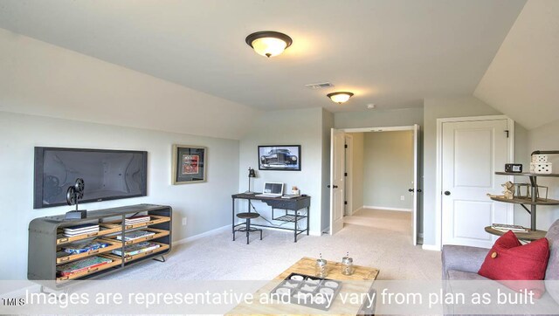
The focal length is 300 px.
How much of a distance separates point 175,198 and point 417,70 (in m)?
3.73

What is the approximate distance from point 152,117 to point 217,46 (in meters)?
1.92

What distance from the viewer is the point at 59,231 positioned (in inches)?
117

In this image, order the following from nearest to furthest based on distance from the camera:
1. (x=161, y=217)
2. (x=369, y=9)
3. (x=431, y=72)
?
(x=369, y=9), (x=431, y=72), (x=161, y=217)

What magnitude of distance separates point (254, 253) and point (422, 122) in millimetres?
3541

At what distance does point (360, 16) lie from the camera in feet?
6.65

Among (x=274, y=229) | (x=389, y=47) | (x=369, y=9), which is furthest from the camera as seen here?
(x=274, y=229)

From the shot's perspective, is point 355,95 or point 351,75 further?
point 355,95

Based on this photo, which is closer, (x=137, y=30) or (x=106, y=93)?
(x=137, y=30)

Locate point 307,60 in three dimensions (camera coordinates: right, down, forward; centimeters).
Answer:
(27, -94, 292)

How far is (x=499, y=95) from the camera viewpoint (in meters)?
3.50

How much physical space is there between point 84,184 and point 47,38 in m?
1.60

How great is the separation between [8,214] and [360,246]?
14.0 ft

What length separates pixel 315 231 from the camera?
536 cm

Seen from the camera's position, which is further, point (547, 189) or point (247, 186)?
point (247, 186)

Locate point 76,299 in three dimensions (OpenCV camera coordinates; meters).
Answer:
(-1.88, 1.31, 2.80)

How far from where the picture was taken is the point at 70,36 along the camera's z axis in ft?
7.80

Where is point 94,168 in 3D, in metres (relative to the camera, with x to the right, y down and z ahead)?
(-2.16, 0.12, 3.54)

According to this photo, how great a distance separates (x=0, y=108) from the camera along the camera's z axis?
9.06 feet

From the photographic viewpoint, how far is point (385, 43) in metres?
2.47

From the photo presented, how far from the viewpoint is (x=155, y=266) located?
3.67m

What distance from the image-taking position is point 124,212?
341cm

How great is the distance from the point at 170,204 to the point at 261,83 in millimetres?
2316
